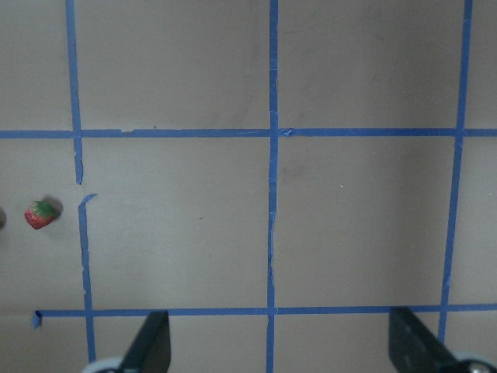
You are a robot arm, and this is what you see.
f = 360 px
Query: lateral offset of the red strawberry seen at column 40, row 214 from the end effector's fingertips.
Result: Centering the tool tip on the red strawberry seen at column 40, row 214 calls for a sideways translation of 26.7 centimetres to the left.
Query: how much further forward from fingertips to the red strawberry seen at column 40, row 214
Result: The along-axis distance from the fingertips to the red strawberry seen at column 40, row 214 works out to 27.3 centimetres.
